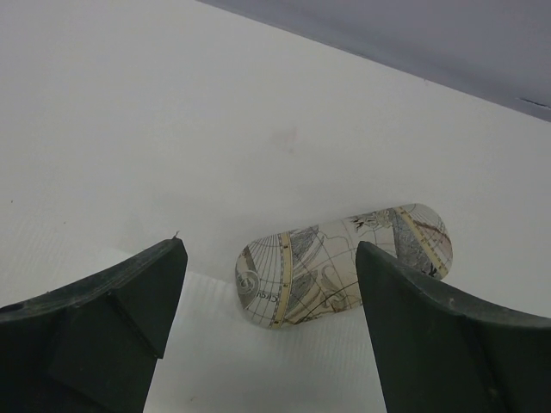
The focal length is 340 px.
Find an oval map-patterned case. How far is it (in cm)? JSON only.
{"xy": [295, 275], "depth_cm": 21.2}
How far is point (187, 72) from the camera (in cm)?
28.9
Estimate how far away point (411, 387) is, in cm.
8.5
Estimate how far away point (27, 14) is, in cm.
28.3
